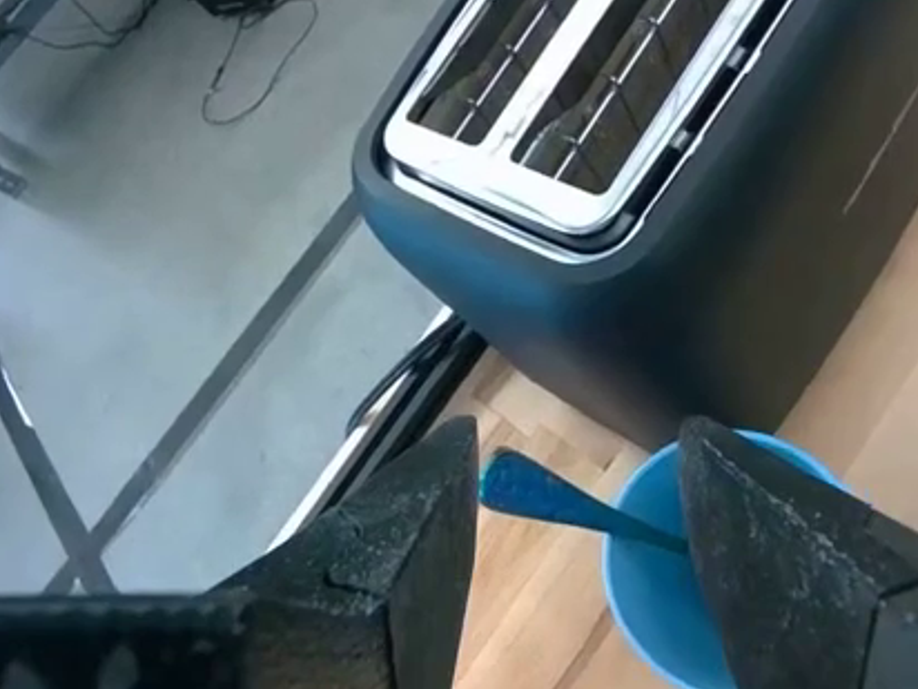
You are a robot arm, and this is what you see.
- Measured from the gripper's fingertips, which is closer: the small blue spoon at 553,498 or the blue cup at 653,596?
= small blue spoon
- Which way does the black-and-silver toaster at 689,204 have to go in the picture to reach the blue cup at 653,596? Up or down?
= down
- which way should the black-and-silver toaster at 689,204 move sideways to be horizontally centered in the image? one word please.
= left
